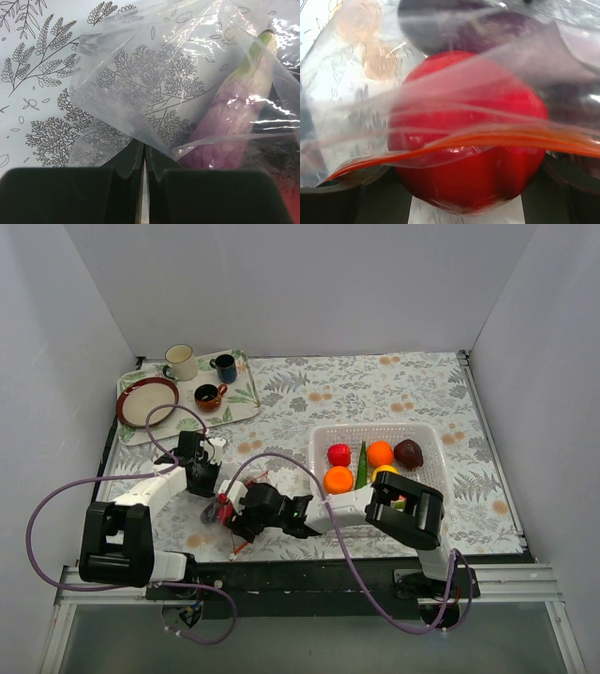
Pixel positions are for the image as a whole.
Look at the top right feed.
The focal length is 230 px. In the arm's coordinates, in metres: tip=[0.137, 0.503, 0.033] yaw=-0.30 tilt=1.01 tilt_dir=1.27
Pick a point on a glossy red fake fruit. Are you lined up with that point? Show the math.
Glossy red fake fruit: at (465, 179)
Where the gripper would land, going straight down: (467, 141)
Offset right in the picture ~ -0.001 m
Offset up in the picture ~ -0.015 m
Picture right, in the arm's axes = (cos(yaw), sin(yaw)) = (cos(-0.30), sin(-0.30)) = (0.955, -0.296)
Picture up, in the arm's axes = (-sin(yaw), cos(yaw)) = (0.296, 0.955)
Move = offset right * picture right + offset up * picture up = -0.001 * (0.955, -0.296) + (-0.015) * (0.296, 0.955) = (-0.005, -0.014) m
Target = tip + move = (0.137, 0.503) + (-0.005, -0.014) = (0.132, 0.489) m
Distance to move = sqrt((-0.005)**2 + (-0.014)**2) = 0.015 m
Lined up (within 0.02 m)? 0.015 < 0.02, so yes
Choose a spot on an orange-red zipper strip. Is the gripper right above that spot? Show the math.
Orange-red zipper strip: at (516, 139)
Where the gripper would land, going straight down: (467, 141)
Offset right in the picture ~ 0.021 m
Offset up in the picture ~ 0.001 m
Picture right, in the arm's axes = (cos(yaw), sin(yaw)) = (cos(-0.30), sin(-0.30)) = (0.955, -0.296)
Picture up, in the arm's axes = (-sin(yaw), cos(yaw)) = (0.296, 0.955)
Move = offset right * picture right + offset up * picture up = 0.021 * (0.955, -0.296) + 0.001 * (0.296, 0.955) = (0.020, -0.005) m
Target = tip + move = (0.137, 0.503) + (0.020, -0.005) = (0.157, 0.498) m
Distance to move = sqrt(0.020**2 + (-0.005)**2) = 0.021 m
Lined up (within 0.02 m)? 0.021 >= 0.02, so no
